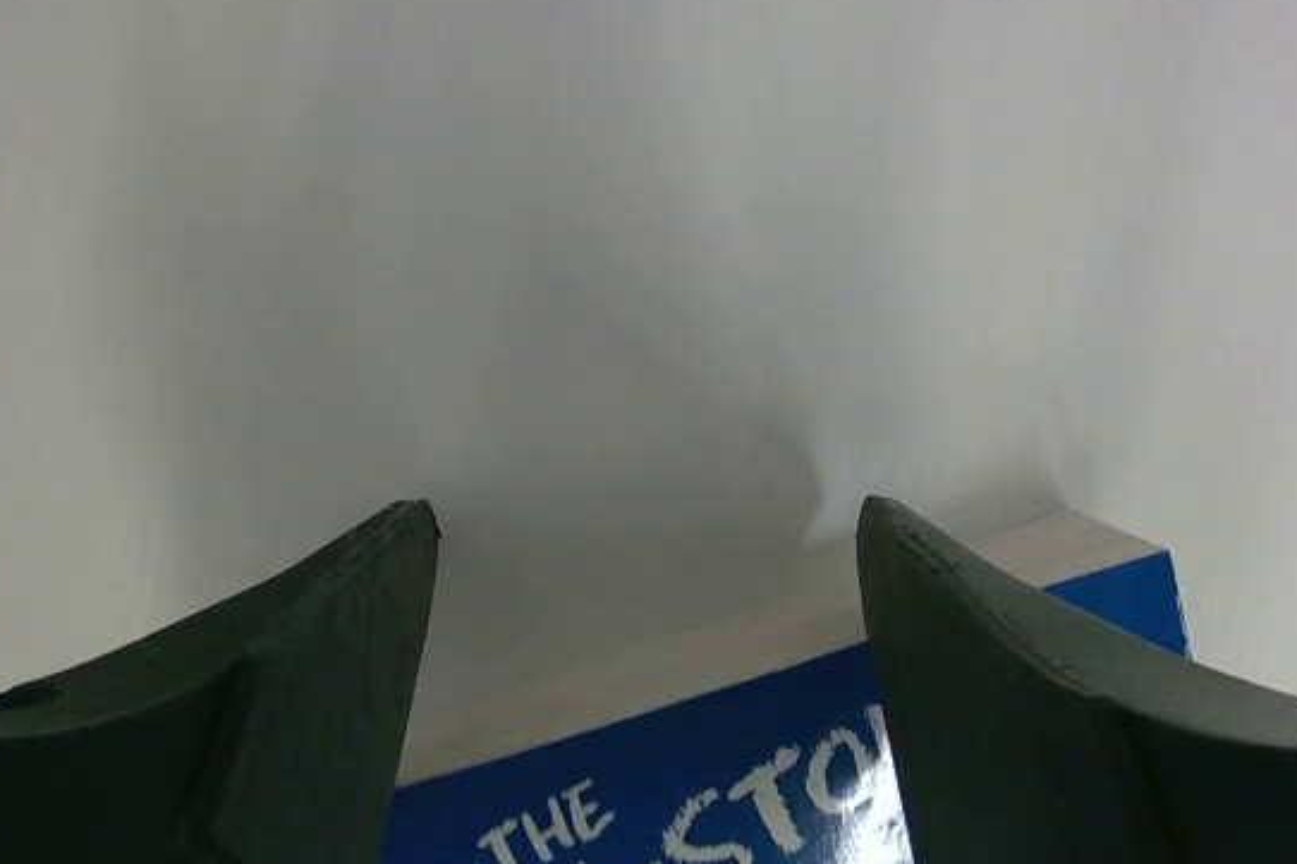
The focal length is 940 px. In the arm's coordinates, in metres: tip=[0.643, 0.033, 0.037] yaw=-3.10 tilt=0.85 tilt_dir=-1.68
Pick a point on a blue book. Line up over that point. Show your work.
Blue book: at (676, 810)
Going straight down, the gripper lands at: (639, 522)
Gap right in the image: about 0.002 m
Gap up in the image: about -0.040 m
Image right, in the arm's axes = (cos(yaw), sin(yaw)) = (cos(-3.10), sin(-3.10)) = (-0.999, -0.042)
Image up, in the arm's axes = (-sin(yaw), cos(yaw)) = (0.042, -0.999)
Move = gap right * image right + gap up * image up = 0.002 * (-0.999, -0.042) + (-0.040) * (0.042, -0.999) = (-0.004, 0.040) m
Goal = tip + move = (0.643, 0.033) + (-0.004, 0.040) = (0.639, 0.073) m
Distance to move = sqrt((-0.004)^2 + 0.040^2) = 0.040 m
Lined up to begin with (within 0.02 m)? 0.040 >= 0.02, so no
